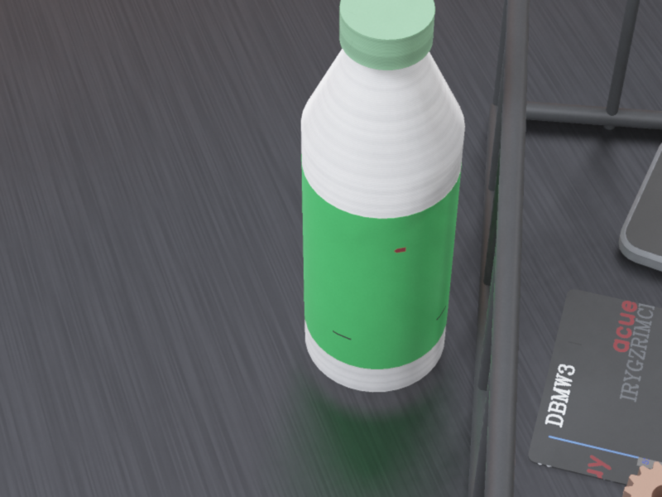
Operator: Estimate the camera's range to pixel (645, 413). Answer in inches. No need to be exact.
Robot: 24 inches
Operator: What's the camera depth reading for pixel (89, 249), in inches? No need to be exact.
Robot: 26 inches
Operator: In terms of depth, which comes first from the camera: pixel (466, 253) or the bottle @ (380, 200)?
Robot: the bottle @ (380, 200)
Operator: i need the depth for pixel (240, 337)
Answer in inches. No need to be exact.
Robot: 25 inches
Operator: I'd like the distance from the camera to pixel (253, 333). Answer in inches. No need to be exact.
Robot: 25 inches
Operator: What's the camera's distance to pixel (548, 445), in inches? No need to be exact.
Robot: 23 inches
